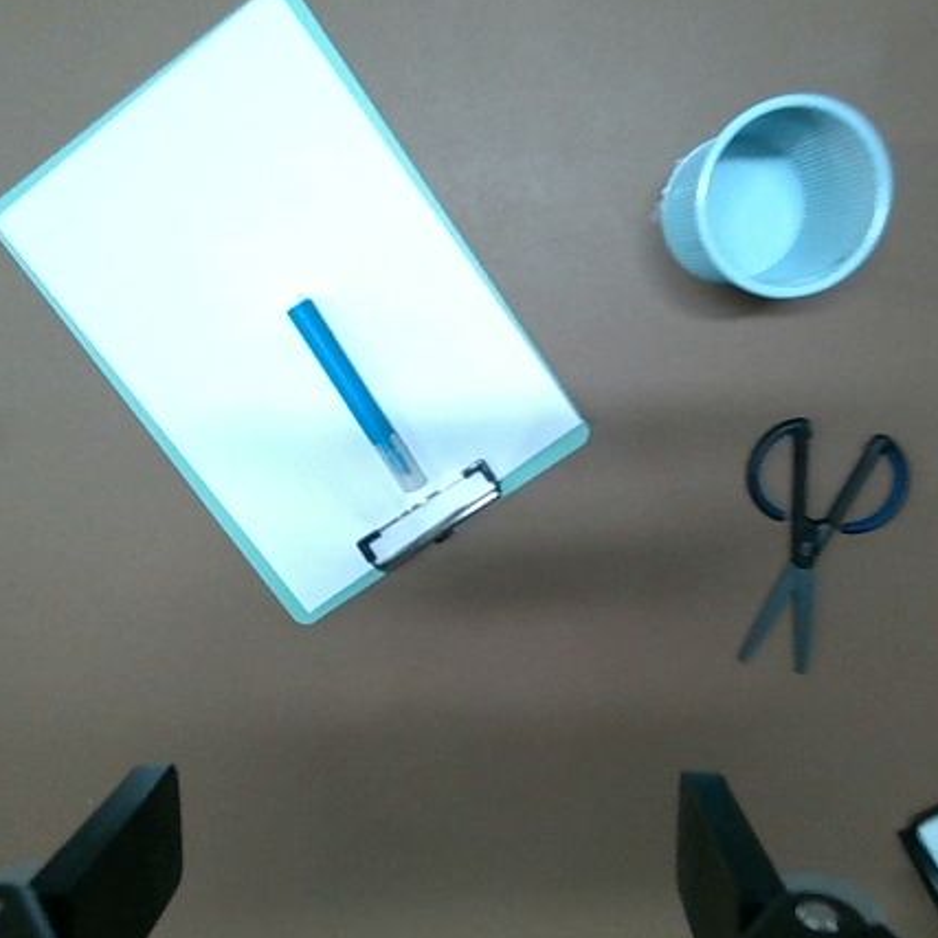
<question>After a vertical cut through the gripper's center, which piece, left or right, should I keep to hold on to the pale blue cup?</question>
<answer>right</answer>
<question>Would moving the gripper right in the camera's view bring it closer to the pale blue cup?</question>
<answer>yes</answer>
